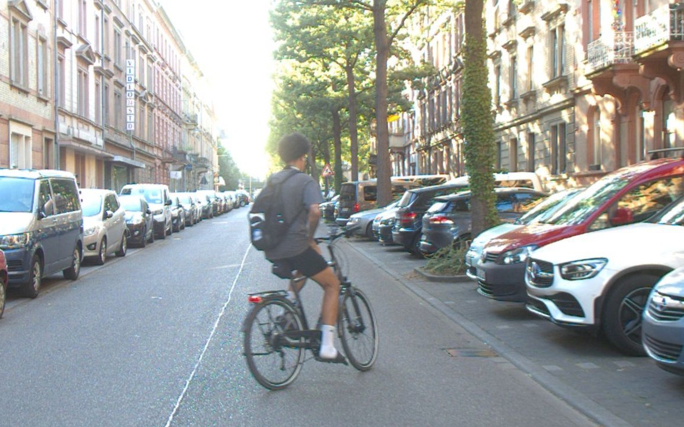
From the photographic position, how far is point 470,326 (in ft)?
36.9

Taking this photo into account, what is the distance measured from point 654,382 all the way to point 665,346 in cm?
41

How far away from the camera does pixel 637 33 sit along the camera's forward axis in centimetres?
2917

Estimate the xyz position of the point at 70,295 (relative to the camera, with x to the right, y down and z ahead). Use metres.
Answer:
(-4.20, 1.22, 14.43)

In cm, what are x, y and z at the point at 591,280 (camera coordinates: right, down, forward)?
(231, 59, 907)

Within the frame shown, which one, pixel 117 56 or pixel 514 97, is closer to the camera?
pixel 514 97

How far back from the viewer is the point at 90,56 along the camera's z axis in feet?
148

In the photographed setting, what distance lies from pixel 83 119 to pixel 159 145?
30.1 m

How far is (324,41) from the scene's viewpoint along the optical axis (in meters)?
40.0

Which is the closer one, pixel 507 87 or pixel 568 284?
pixel 568 284

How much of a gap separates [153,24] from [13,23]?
40.9 metres

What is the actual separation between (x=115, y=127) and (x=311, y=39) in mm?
16971

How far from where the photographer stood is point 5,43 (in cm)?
3179

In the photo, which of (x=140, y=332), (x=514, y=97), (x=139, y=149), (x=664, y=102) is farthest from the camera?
(x=139, y=149)

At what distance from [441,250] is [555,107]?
2012 cm

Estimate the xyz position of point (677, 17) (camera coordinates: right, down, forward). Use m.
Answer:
(8.18, -4.57, 23.83)

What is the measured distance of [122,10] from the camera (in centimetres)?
5688

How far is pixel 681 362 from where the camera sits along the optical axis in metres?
7.33

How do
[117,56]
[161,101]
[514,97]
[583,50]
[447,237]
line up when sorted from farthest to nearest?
1. [161,101]
2. [117,56]
3. [514,97]
4. [583,50]
5. [447,237]

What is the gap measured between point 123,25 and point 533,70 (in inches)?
1066

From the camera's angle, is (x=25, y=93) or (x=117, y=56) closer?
(x=25, y=93)

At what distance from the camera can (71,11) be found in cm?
4225

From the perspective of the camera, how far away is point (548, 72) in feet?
122
